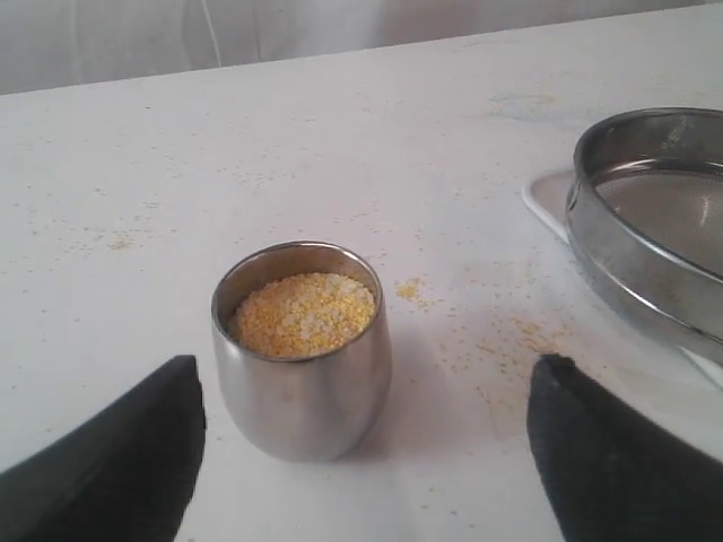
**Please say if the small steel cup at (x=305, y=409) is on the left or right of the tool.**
left

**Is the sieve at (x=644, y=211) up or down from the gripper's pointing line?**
down

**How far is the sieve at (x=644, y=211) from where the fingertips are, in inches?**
12.7 in

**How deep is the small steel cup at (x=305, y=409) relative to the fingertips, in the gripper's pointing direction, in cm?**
6.8 cm

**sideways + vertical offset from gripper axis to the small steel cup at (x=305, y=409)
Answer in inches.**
left: 0.9 in; down: 2.2 in

